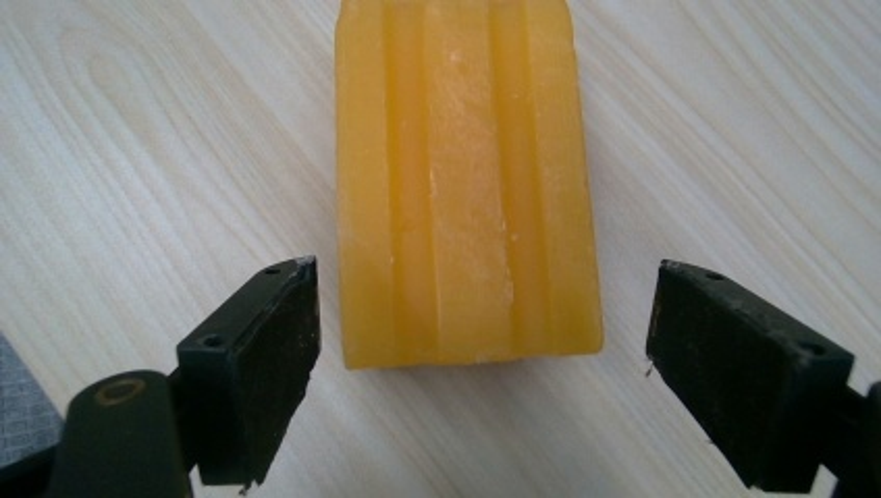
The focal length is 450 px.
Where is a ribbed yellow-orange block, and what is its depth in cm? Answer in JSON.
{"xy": [468, 285], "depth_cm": 12.2}
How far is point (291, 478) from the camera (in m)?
0.142
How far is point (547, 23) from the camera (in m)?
0.132
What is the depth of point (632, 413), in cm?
15.2
